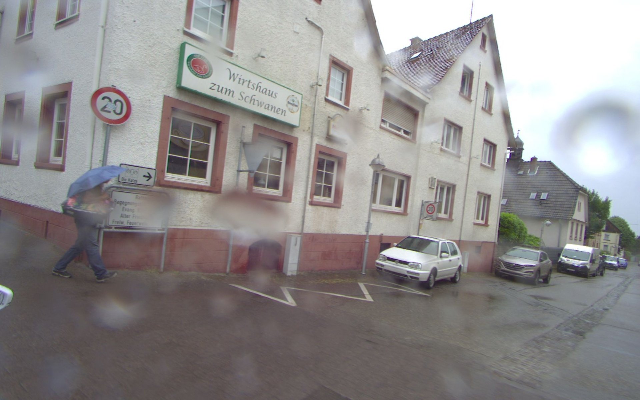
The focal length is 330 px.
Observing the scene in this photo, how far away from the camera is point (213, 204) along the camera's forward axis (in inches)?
273

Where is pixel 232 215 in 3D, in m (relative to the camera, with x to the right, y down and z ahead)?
(-1.98, 0.15, 7.29)

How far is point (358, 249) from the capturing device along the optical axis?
10.7 meters

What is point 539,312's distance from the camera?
890 cm

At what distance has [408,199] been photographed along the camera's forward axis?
42.5 ft

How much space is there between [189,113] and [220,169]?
1223 millimetres

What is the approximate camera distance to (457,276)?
1140 cm

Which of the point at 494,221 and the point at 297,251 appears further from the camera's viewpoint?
the point at 494,221

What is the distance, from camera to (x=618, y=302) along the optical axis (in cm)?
1497

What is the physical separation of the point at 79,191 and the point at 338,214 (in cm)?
646

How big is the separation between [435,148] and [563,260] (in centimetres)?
2129

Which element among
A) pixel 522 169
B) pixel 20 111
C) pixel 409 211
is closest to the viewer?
pixel 20 111

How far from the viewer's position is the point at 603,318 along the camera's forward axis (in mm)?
9825

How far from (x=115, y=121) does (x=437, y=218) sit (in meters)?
10.6

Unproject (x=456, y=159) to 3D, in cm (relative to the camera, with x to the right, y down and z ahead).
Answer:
(610, -216, 1481)

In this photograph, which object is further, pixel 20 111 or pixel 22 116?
pixel 20 111

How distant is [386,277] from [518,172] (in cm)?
3422

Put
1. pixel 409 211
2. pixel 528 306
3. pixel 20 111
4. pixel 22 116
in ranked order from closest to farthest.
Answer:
pixel 22 116 → pixel 20 111 → pixel 528 306 → pixel 409 211

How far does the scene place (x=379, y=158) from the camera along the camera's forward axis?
959 cm

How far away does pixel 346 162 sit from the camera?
9.94 metres

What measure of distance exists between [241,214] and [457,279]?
799 centimetres

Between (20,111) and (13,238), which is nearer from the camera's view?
(13,238)

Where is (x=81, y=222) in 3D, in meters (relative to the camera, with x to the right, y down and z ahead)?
(-3.53, 0.19, 4.84)
